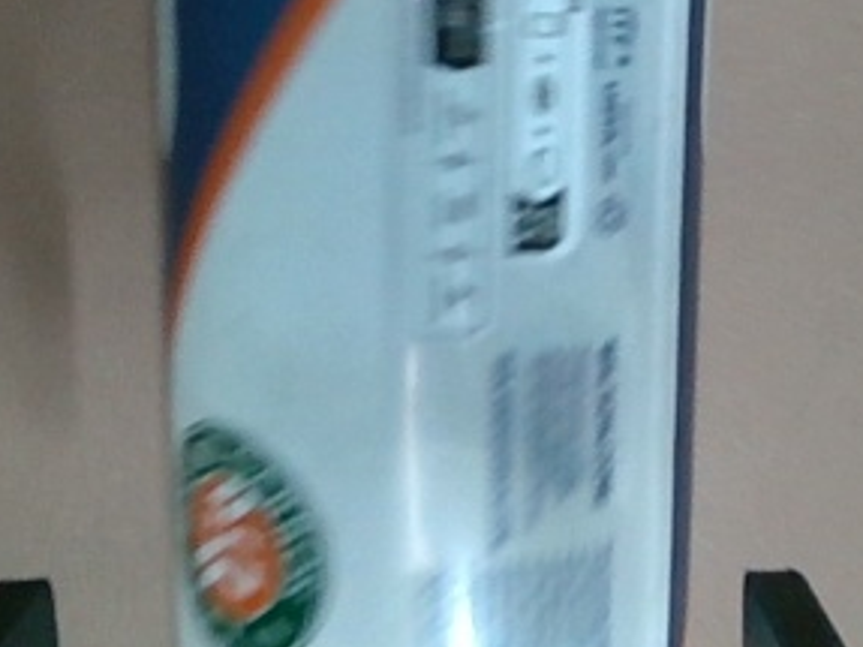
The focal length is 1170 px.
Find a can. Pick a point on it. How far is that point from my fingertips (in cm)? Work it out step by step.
Where the fingertips would meet: pixel (402, 594), depth ≈ 16.4 cm
Can: pixel (428, 317), depth ≈ 12.6 cm
Forward = object depth - fingertip depth = 12.6 - 16.4 = -3.8 cm
Right of the fingertips ≈ 0.5 cm
Down from the fingertips ≈ -4.4 cm
Distance = √(forward² + right² + down²) = √((-3.8)² + 0.5² + (-4.4)²) = 5.8 cm
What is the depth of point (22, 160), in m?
0.190
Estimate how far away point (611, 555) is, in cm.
13.9
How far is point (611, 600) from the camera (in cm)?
13.9
